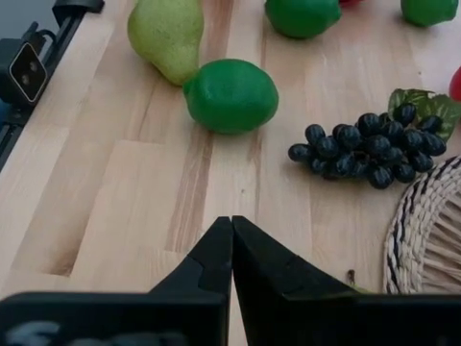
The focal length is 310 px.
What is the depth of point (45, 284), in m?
0.231
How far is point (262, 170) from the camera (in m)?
0.290
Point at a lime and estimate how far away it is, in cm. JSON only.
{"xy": [230, 90], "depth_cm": 26.2}
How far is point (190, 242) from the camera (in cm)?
25.2
